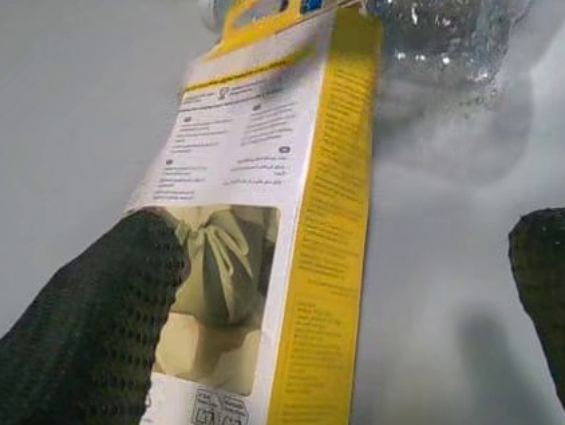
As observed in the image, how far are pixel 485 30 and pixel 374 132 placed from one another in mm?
52

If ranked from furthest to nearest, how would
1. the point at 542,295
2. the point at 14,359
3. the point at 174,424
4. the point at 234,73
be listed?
the point at 234,73, the point at 174,424, the point at 542,295, the point at 14,359

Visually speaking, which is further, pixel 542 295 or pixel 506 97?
pixel 506 97

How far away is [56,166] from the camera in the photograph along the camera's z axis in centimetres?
29.4

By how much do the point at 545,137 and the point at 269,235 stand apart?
0.093m

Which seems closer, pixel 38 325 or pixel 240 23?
pixel 38 325

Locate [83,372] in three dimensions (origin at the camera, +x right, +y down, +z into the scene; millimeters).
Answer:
(-24, 19, 66)

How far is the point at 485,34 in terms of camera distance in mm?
186

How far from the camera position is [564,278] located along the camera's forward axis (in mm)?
82

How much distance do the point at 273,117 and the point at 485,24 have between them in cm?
8.0

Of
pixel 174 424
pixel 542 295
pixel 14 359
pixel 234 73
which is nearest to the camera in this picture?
pixel 14 359

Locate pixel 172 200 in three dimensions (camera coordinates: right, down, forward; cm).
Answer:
(-4.2, -0.5, 21.2)

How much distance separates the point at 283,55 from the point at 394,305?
0.343ft

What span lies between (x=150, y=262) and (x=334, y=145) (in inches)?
4.16

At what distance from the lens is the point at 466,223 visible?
17.0 cm

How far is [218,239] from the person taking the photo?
0.599ft

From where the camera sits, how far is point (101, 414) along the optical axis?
69 mm

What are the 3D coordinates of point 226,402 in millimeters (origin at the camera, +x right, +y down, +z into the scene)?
(-16, 54, 157)

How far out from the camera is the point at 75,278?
2.96 inches

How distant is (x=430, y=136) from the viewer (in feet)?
0.632

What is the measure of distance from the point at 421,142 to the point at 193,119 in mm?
97

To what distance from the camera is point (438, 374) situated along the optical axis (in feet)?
0.498

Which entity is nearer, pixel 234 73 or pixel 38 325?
pixel 38 325
